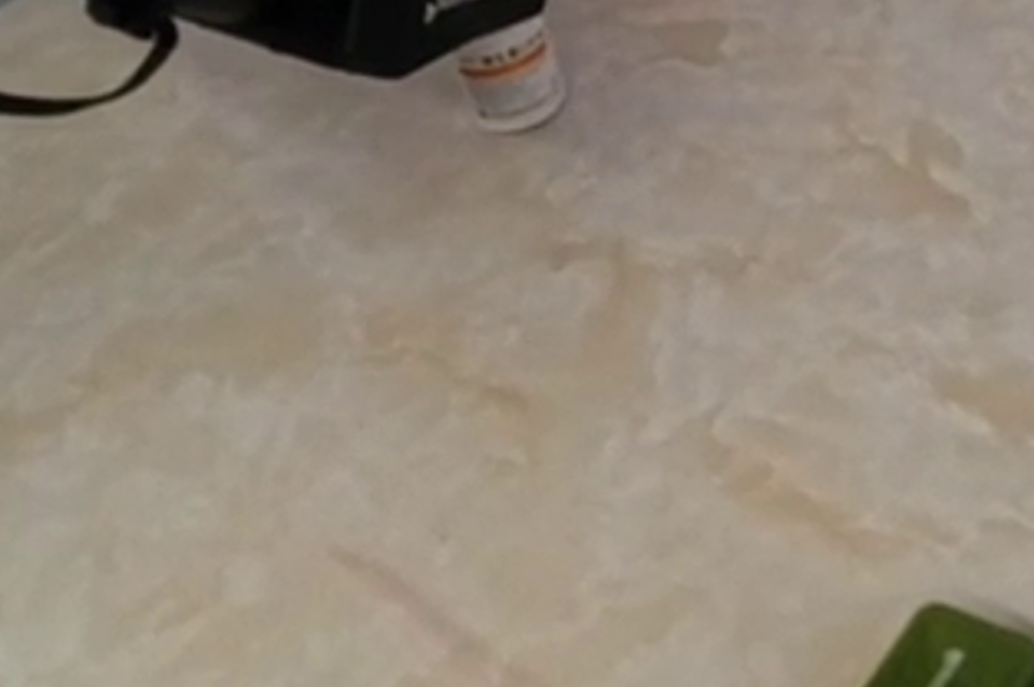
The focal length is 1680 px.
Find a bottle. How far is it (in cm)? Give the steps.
Pixel: (510, 74)
Edges: (469, 97), (560, 66)
Size in pixels = sqrt((560 - 469)**2 + (97 - 66)**2) = 96 px
Real size ~ 3.1 cm
Distance from the camera = focal length * real size / size in pixels = 1680 * 3.1 / 96 = 54.2 cm
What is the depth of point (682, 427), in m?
0.427
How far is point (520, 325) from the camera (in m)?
0.476
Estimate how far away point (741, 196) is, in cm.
49.8
